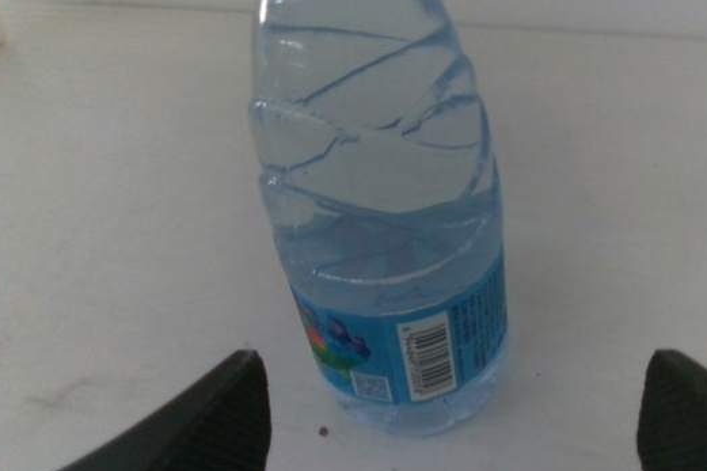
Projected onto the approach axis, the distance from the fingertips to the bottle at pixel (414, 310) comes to 4.4 cm.
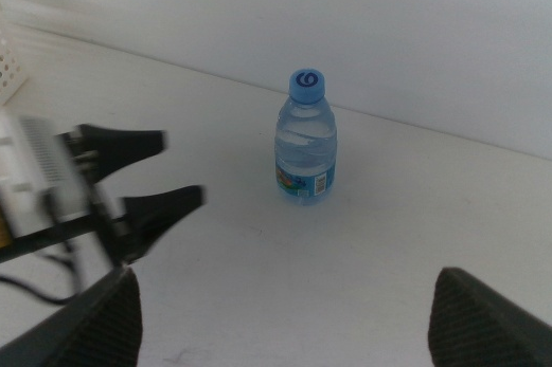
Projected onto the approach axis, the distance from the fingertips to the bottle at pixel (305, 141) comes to 33.0 cm.
